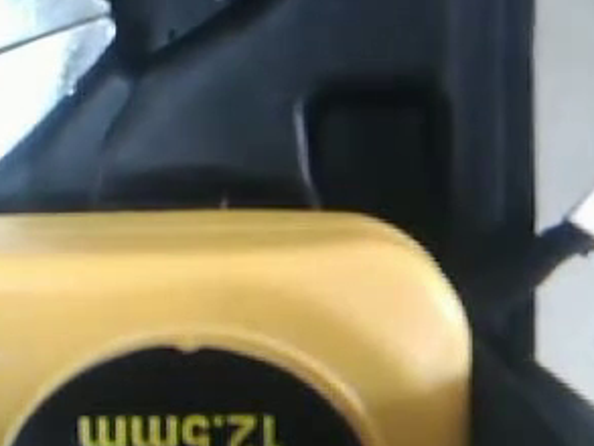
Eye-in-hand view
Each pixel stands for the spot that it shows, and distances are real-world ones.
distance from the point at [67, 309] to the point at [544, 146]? 0.086 m.
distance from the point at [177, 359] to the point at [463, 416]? 0.028 m.
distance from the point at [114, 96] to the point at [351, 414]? 0.055 m.
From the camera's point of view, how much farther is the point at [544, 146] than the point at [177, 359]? 0.060 m.
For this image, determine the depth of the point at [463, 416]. 0.102 m.
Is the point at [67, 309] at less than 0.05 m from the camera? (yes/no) No.
